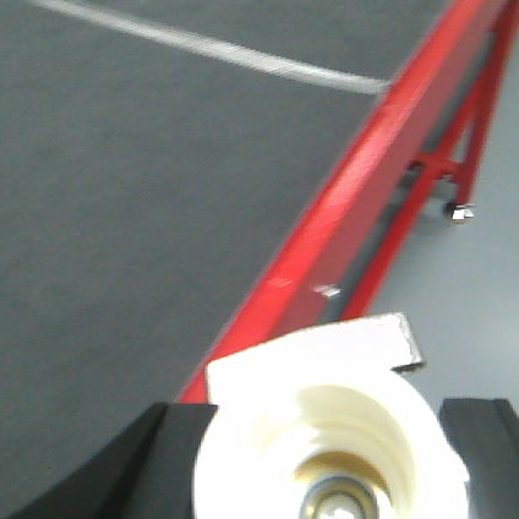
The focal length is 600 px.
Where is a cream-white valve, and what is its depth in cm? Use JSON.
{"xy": [329, 480], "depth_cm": 10.9}
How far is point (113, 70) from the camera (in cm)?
73.0
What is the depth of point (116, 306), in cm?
50.3
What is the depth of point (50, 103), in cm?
69.2
